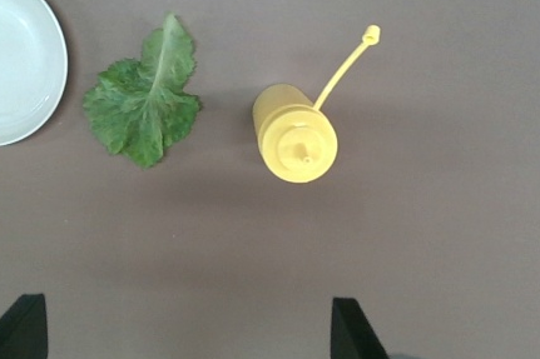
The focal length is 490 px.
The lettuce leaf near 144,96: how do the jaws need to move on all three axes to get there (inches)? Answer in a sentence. Relative to the jaws and in their own frame, the lettuce leaf near 144,96 is 3.0 inches left, 2.2 inches up and 15.0 inches forward.
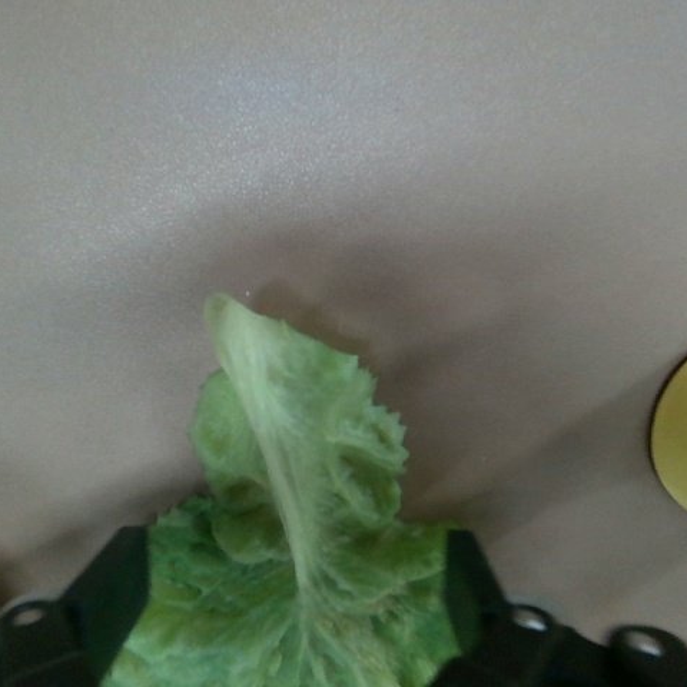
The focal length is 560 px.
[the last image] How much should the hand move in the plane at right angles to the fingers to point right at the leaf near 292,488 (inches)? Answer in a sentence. To point right at the leaf near 292,488, I need to shift 0.1 inches left and 0.9 inches up.
